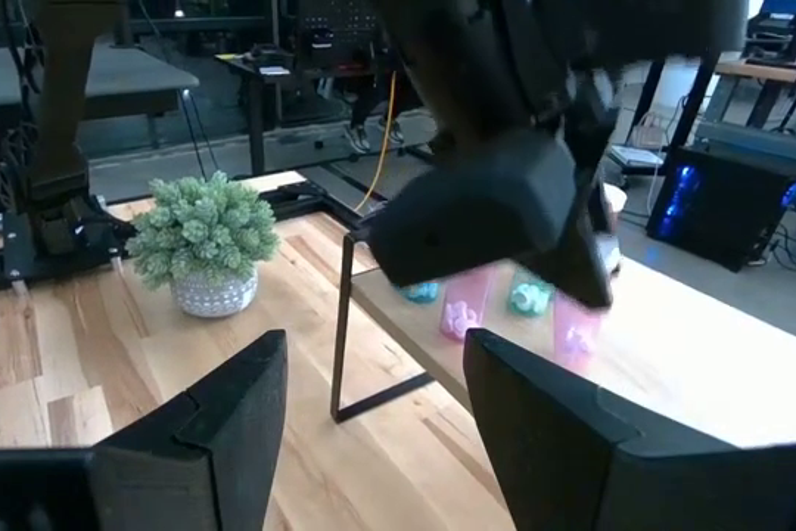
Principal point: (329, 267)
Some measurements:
**Question:** Estimate where the plant is relative to the camera in 3D, returning x, y, z in cm with axes x right, y down, z forward.
**Answer:** (-12.4, -3.4, 44.6)

**Question:** How far is the pink bottle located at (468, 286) from the closed-fingertip point along each camera axis (x right, y down, z forward)? Report x, y, z in cm, measured from the fingertips.
**Answer:** (5.6, -0.8, 13.8)

